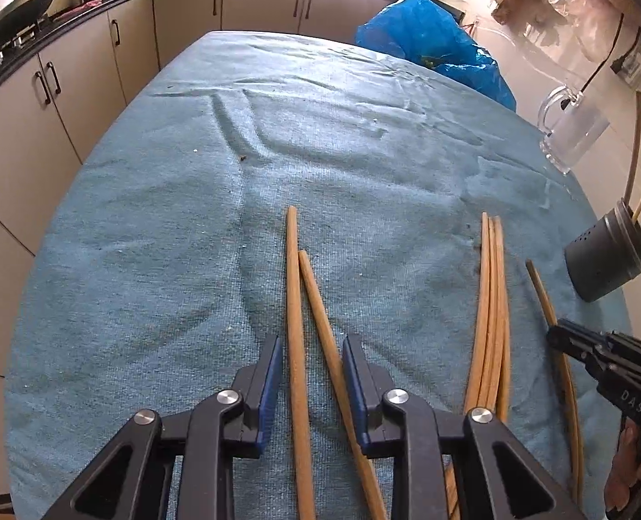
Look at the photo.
Q1. depth of the spot at [286, 130]
Give it in cm.
A1. 20.3

Q2. Checking: how far is the spot at [351, 426] from my camera right now (cm)?
A2. 11.2

Q3. Quick one: depth of the spot at [351, 201] (cm)?
A3. 18.0

Q4. How far does the spot at [139, 290] lie from the point of view of this shot (cm)?
A4. 12.3

Q5. Check whether the spot at [339, 325] lies at a greater depth than the spot at [411, 249]. True or false?
A5. False

Q6. Depth to the spot at [349, 414], please. Give it in cm.
A6. 11.5

